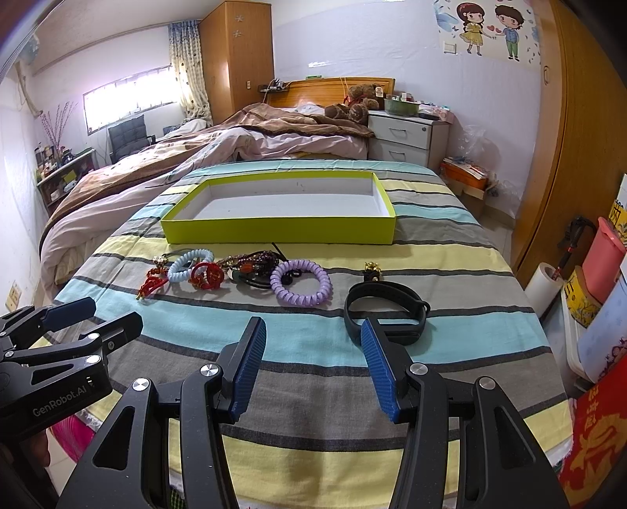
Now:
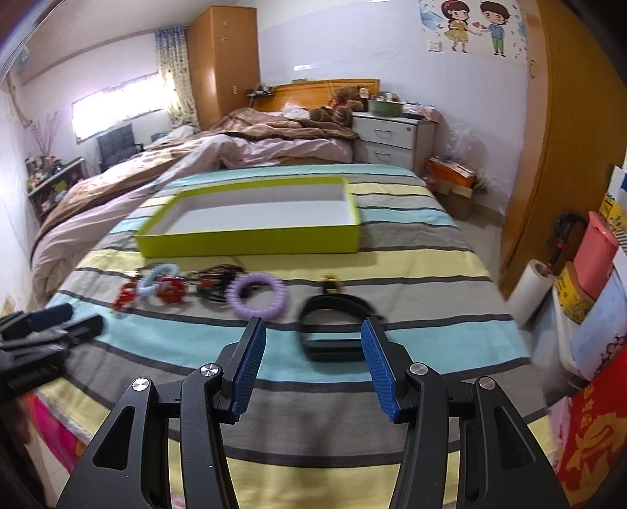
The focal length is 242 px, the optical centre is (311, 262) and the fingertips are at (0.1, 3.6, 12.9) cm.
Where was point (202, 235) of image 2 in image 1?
[234, 221]
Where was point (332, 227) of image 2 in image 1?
[369, 218]
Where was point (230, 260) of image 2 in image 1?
[270, 246]
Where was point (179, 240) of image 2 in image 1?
[208, 227]
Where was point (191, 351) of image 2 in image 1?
[230, 337]
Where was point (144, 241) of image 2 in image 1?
[170, 227]
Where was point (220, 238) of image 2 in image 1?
[252, 225]
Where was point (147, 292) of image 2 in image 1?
[178, 278]
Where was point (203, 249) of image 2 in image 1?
[235, 236]
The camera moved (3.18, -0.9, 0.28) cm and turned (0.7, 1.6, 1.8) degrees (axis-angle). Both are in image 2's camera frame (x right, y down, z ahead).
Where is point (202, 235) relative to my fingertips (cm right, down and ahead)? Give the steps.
In image 1: (234, 221)
Lens distortion: too large to triangulate
Estimated depth ≈ 24.1 cm
Right of the camera ≈ -11.7 cm
Down from the camera ≈ -3.0 cm
Offset = (right, down, depth) - fingertips = (-11.7, -3.0, 24.1) - (0.1, 3.6, 12.9) = (-11.8, -6.6, 11.2) cm
If I closed now, would that point be between the fingertips? no
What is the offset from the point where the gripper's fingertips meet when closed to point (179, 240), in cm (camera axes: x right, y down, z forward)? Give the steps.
In image 1: (208, 227)
Lens distortion: too large to triangulate
Estimated depth ≈ 24.8 cm
Right of the camera ≈ -15.2 cm
Down from the camera ≈ -2.5 cm
Offset = (right, down, depth) - fingertips = (-15.2, -2.5, 24.8) - (0.1, 3.6, 12.9) = (-15.3, -6.1, 11.9) cm
If I closed now, would that point be between the fingertips? no
